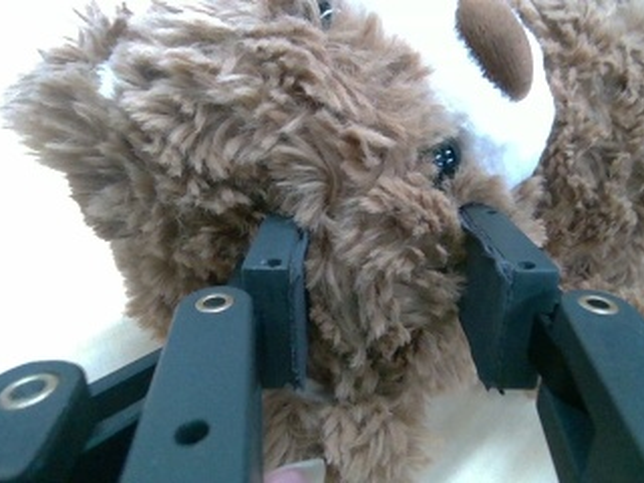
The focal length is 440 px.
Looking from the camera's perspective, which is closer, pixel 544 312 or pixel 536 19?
pixel 544 312

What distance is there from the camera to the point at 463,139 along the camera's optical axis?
9.9cm

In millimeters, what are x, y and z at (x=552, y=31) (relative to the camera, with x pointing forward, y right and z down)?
(110, 61, -55)

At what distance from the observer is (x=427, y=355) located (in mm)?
98

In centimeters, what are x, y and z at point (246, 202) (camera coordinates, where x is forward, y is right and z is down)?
(9.8, -1.6, -0.9)

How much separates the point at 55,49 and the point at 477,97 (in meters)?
0.09

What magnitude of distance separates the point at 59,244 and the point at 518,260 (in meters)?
0.20

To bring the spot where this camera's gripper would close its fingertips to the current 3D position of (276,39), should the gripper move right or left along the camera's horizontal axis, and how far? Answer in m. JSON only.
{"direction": "left", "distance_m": 0.022}

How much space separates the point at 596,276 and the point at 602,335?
0.09 m

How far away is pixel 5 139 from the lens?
24.6cm

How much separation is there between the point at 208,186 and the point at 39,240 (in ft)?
0.50

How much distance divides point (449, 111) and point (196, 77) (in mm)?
55

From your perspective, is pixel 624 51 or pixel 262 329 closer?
pixel 262 329

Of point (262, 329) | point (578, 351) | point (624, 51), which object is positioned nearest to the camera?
point (578, 351)

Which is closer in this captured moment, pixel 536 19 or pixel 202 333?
pixel 202 333

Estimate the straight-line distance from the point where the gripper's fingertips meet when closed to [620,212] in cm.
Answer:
7.2

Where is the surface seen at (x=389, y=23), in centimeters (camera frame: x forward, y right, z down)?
(9.4, 1.5, -4.8)

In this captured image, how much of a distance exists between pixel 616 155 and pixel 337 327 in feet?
0.30

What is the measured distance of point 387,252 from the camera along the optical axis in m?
0.09

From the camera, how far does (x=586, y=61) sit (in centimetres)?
10.8

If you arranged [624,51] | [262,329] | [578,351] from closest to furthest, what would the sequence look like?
[578,351], [262,329], [624,51]

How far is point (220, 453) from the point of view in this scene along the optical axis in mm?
49

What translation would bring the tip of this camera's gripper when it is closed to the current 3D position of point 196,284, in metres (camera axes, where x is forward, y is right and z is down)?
(0.001, -0.043, 0.015)

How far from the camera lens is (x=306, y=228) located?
0.09 meters

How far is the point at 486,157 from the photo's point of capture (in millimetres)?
102

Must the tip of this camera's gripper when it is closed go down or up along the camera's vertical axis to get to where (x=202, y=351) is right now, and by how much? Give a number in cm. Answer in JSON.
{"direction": "down", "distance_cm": 2.0}

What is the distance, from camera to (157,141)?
0.09 meters
